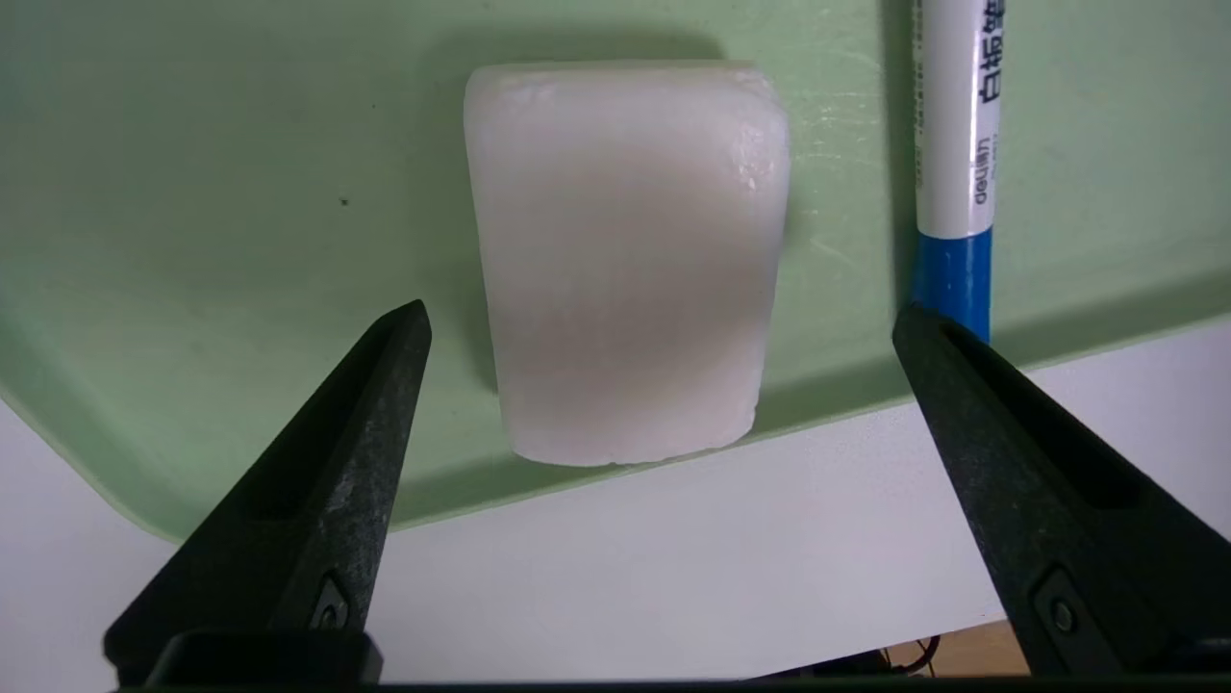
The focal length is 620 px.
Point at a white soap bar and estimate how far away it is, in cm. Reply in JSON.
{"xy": [630, 152], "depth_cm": 11.0}
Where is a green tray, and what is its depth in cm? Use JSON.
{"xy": [237, 210], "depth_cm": 13.6}
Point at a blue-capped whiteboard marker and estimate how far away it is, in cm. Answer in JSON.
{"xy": [946, 68], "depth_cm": 11.9}
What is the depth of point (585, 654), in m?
0.231
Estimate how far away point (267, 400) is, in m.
0.161
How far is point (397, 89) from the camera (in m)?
0.126
